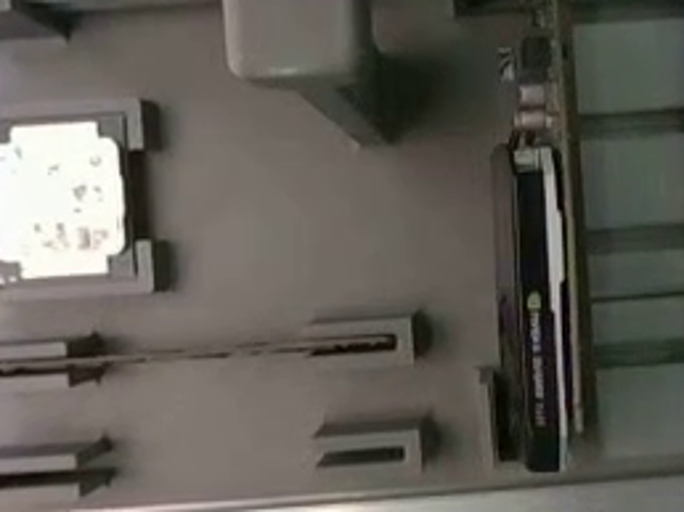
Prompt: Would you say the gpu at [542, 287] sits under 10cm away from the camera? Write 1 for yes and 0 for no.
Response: 0

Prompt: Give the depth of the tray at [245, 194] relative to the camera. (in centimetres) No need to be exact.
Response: About 36cm

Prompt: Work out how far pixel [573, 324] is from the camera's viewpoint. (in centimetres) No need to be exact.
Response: About 28cm

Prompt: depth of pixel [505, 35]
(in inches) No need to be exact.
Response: About 14in

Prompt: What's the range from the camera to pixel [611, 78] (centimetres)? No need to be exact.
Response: About 35cm

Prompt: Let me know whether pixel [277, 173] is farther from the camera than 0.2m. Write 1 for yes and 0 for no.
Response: 1

